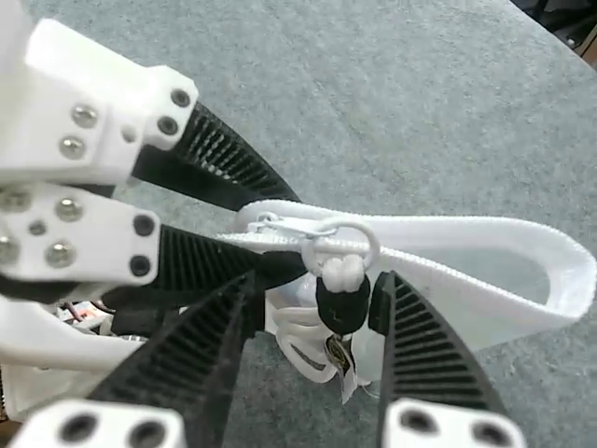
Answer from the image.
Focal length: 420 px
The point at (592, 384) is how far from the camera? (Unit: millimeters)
310 mm
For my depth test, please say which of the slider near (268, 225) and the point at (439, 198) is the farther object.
the point at (439, 198)
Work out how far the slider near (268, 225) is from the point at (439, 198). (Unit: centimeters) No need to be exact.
28 cm
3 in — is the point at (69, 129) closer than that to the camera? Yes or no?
no
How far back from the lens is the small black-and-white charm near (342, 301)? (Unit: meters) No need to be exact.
0.14 m
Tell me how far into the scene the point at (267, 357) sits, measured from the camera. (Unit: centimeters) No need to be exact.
32 cm
